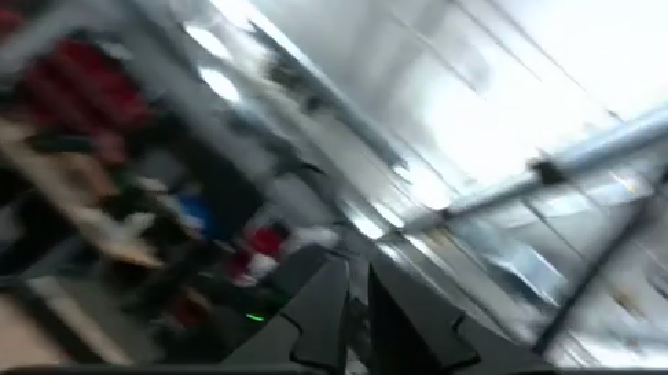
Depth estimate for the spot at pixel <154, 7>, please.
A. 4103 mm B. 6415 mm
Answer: A
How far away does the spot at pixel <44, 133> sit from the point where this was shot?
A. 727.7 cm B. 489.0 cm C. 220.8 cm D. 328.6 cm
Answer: C
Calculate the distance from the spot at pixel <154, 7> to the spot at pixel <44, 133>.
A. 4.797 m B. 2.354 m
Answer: B
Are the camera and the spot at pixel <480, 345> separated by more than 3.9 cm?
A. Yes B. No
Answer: A
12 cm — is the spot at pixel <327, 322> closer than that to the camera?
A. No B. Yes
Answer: B
